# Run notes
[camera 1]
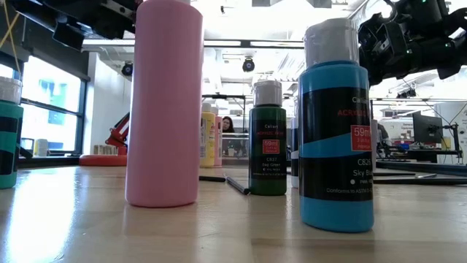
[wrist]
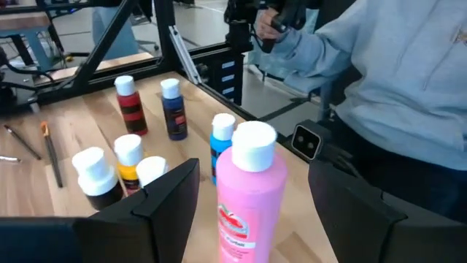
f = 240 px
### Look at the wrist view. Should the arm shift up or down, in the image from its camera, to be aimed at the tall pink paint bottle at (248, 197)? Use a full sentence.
To point straight at the tall pink paint bottle at (248, 197), the robot's hand shifts in its camera picture down.

